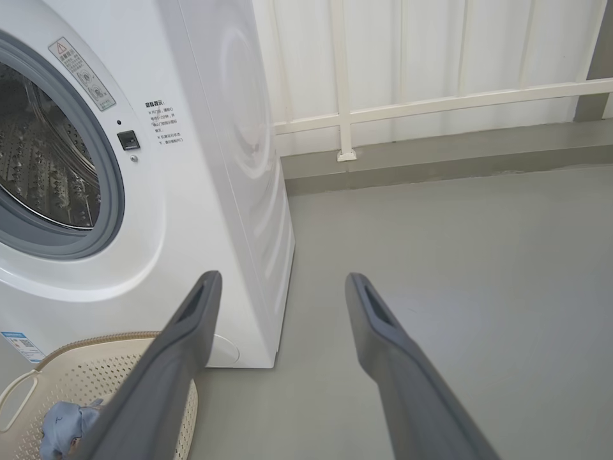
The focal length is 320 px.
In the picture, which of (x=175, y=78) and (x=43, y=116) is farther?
(x=43, y=116)

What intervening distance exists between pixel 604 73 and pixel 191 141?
1.253 meters

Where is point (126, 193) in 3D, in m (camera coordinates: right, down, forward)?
(-0.231, -0.047, 0.385)

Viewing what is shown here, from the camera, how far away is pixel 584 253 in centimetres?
72.3

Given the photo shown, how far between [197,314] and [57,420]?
0.532 metres

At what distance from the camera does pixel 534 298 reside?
2.093 ft

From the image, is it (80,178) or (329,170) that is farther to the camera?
(329,170)

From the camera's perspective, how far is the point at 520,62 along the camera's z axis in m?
1.007

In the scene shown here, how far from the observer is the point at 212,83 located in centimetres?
36.5

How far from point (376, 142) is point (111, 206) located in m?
1.069

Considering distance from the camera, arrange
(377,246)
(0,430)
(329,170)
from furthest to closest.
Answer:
1. (329,170)
2. (377,246)
3. (0,430)

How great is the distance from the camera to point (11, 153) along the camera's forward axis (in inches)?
19.67

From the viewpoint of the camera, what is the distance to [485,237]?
0.819 metres

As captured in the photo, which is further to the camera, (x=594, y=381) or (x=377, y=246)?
(x=377, y=246)

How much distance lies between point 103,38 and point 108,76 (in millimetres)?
39

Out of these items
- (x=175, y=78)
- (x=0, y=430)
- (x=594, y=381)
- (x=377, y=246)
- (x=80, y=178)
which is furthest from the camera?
(x=377, y=246)

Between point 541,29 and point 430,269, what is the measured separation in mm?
807

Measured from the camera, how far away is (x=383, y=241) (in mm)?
862

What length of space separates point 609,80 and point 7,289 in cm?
156.2

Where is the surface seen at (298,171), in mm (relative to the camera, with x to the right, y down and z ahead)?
(-28, -210, 1147)

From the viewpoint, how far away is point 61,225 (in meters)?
0.505

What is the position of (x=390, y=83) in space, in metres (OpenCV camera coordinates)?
(0.278, -0.485, 1.072)

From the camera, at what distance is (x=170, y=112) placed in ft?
1.013
